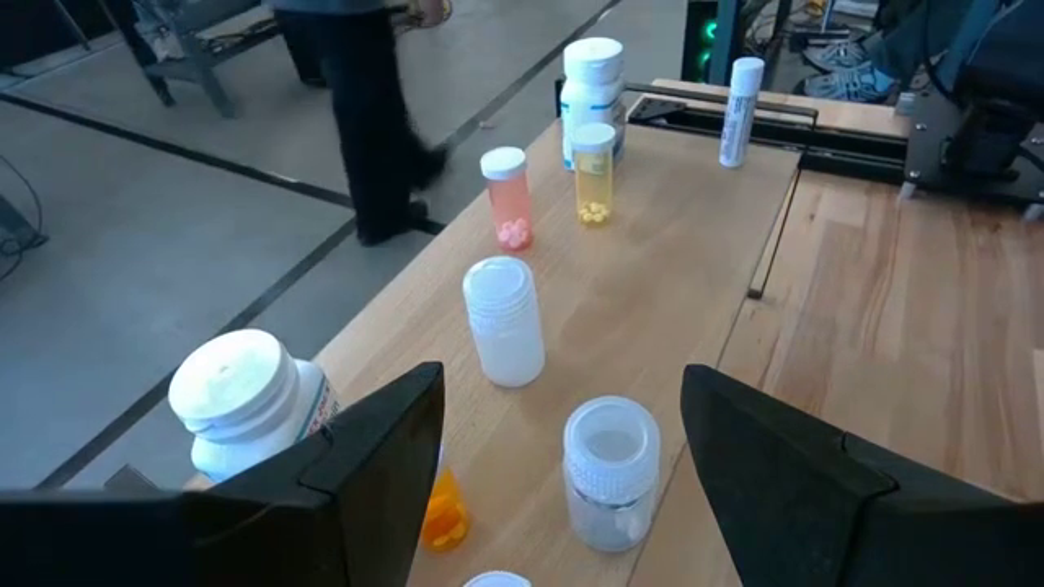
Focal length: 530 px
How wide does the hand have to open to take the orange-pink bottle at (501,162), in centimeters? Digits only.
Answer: 2.4
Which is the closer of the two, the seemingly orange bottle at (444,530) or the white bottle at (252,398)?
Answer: white bottle
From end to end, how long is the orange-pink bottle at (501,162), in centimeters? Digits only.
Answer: 6.6
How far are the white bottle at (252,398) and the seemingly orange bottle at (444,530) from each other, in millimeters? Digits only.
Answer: 92
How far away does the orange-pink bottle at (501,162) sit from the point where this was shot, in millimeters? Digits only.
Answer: 307
